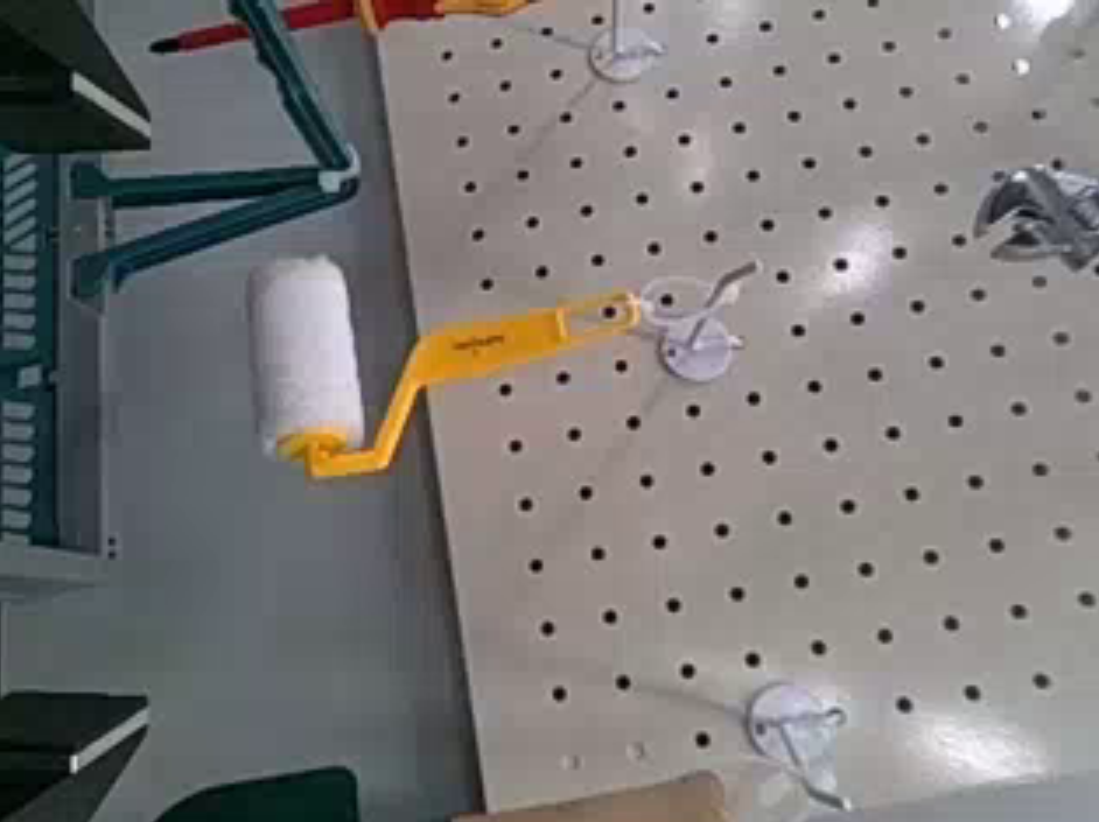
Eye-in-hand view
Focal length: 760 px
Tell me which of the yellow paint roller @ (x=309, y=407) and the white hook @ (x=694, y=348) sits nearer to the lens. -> the yellow paint roller
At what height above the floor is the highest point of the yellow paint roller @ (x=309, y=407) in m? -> 0.121 meters
